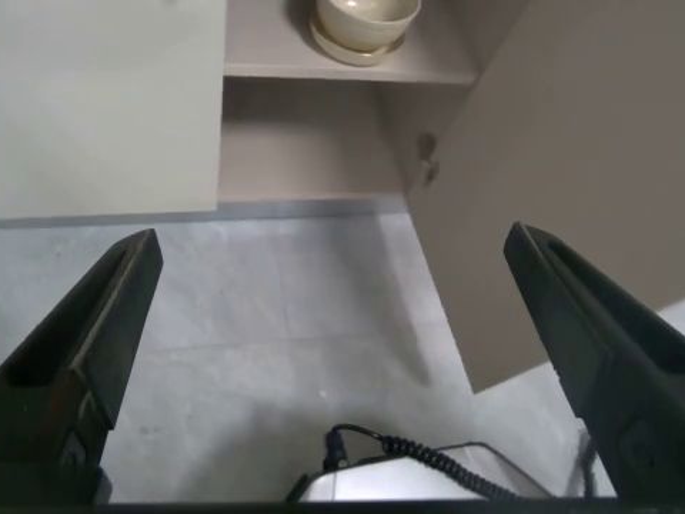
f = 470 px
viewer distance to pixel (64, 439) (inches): 2.8
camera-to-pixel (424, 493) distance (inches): 21.6
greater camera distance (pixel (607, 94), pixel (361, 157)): pixel (361, 157)
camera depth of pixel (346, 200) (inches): 35.9
